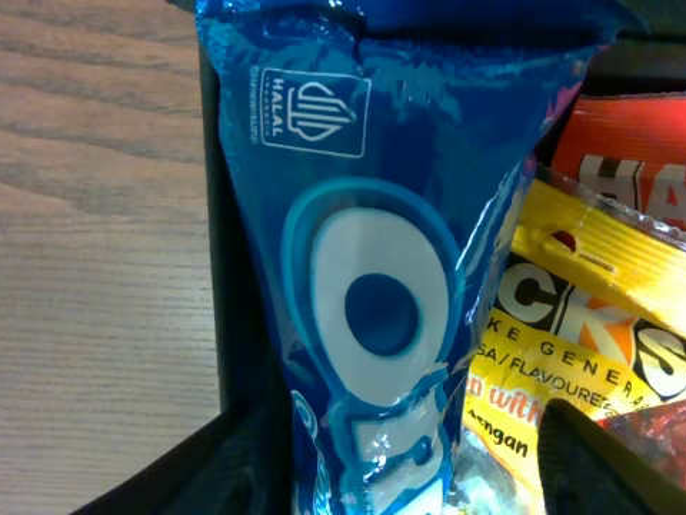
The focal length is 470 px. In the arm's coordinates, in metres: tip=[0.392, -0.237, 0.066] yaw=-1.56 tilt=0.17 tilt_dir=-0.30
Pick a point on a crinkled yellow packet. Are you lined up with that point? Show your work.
Crinkled yellow packet: at (640, 316)
Spot straight below the gripper: (395, 422)
Error right in the picture ≈ 0.055 m
Error up in the picture ≈ 0.018 m
Picture right, in the arm's axes = (cos(yaw), sin(yaw)) = (cos(-1.56), sin(-1.56)) = (0.011, -1.000)
Picture up, in the arm's axes = (-sin(yaw), cos(yaw)) = (1.000, 0.011)
Move = error right · picture right + error up · picture up = 0.055 · (0.011, -1.000) + 0.018 · (1.000, 0.011) = (0.019, -0.055) m
Goal = tip + move = (0.392, -0.237) + (0.019, -0.055) = (0.411, -0.292) m
Distance to move = √(0.019² + (-0.055)²) = 0.058 m
Lined up (within 0.02 m)? 0.058 ≥ 0.02, so no
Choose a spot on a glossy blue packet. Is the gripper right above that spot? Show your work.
Glossy blue packet: at (392, 99)
Spot straight below the gripper: (395, 422)
Error right in the picture ≈ -0.001 m
Error up in the picture ≈ 0.062 m
Picture right, in the arm's axes = (cos(yaw), sin(yaw)) = (cos(-1.56), sin(-1.56)) = (0.011, -1.000)
Picture up, in the arm's axes = (-sin(yaw), cos(yaw)) = (1.000, 0.011)
Move = error right · picture right + error up · picture up = -0.001 · (0.011, -1.000) + 0.062 · (1.000, 0.011) = (0.062, 0.002) m
Goal = tip + move = (0.392, -0.237) + (0.062, 0.002) = (0.454, -0.235) m
Distance to move = √(0.062² + 0.002²) = 0.062 m
Lined up (within 0.02 m)? 0.062 ≥ 0.02, so no
